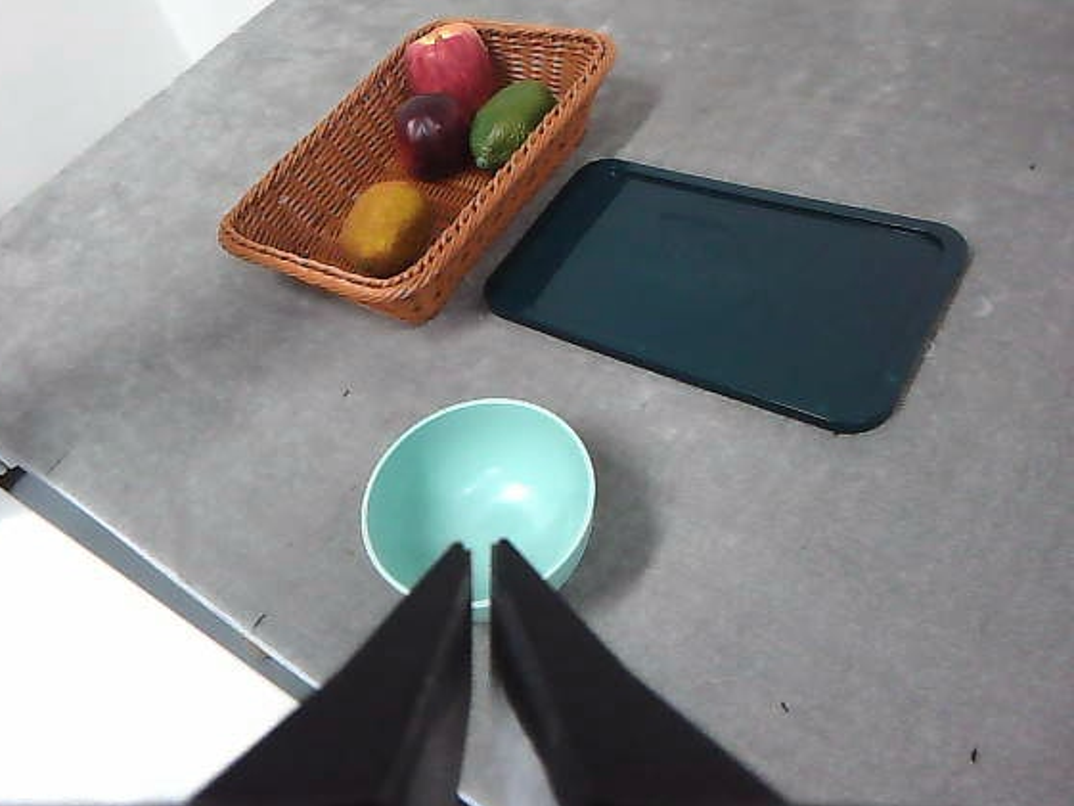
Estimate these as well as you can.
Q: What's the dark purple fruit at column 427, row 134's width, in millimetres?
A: It measures about 53 millimetres.
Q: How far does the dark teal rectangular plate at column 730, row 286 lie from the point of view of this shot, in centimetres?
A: Looks like 53.9 centimetres.
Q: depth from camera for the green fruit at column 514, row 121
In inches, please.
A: About 24.3 inches.
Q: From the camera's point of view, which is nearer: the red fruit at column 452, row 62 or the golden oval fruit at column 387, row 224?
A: Going with the golden oval fruit.
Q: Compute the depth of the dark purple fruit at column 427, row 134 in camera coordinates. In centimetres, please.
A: Estimated at 63.6 centimetres.
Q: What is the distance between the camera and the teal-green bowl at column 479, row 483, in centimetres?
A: Close to 48.4 centimetres.
